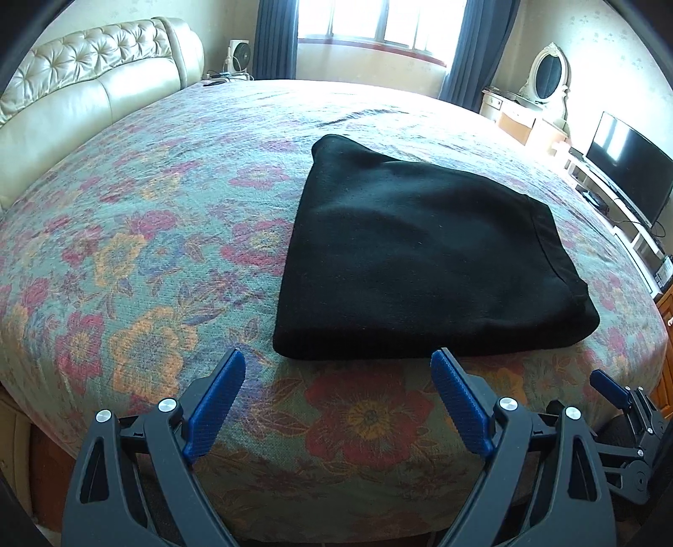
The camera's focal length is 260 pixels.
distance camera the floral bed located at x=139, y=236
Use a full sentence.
Seen from the camera, the floral bed located at x=139, y=236 lies at a depth of 21.8 centimeters.
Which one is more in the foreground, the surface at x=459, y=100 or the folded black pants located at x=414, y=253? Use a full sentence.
Of the surface at x=459, y=100 and the folded black pants located at x=414, y=253, the lower depth value goes to the folded black pants located at x=414, y=253.
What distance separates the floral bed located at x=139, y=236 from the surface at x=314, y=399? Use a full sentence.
The segment joining the floral bed located at x=139, y=236 and the surface at x=314, y=399 has a length of 24.8 centimeters.
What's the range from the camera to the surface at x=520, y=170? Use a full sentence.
In this image, the depth of the surface at x=520, y=170 is roughly 54.5 centimeters.
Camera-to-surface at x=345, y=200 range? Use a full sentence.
Measured from the camera, the surface at x=345, y=200 is 19.8 centimeters away.
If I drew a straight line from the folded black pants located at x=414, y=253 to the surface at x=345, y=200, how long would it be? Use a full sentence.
As the crow flies, the folded black pants located at x=414, y=253 to the surface at x=345, y=200 is 7.1 centimeters.
